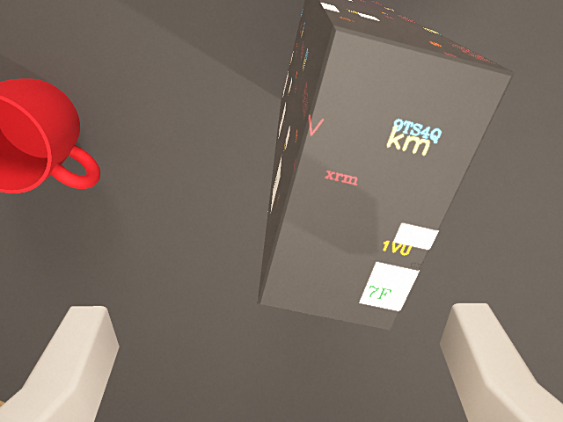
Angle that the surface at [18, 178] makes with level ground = 88 deg
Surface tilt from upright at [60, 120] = 3 deg
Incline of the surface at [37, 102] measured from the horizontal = 89 deg
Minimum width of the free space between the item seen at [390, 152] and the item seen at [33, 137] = 14.5 cm
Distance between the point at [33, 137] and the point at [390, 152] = 32.8 cm
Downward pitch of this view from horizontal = 61 deg
